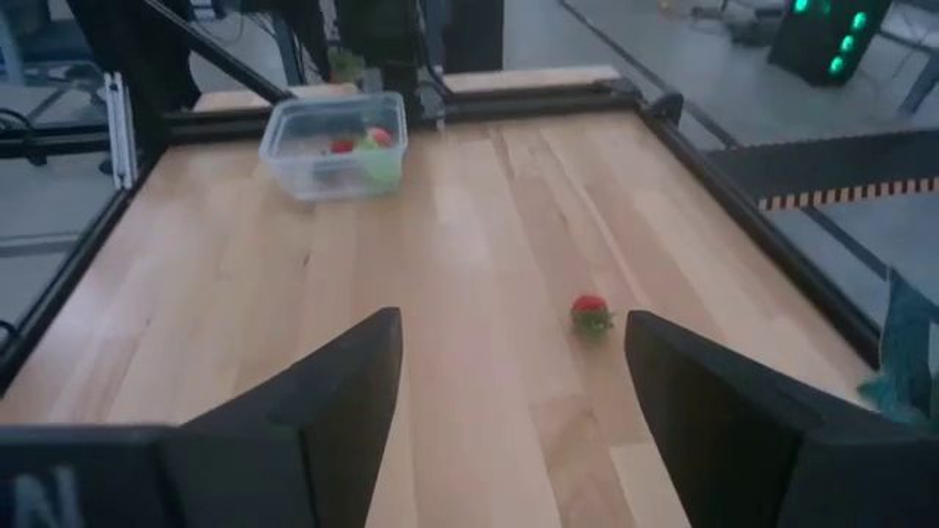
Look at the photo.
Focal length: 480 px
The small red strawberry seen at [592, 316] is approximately four centimetres in width.
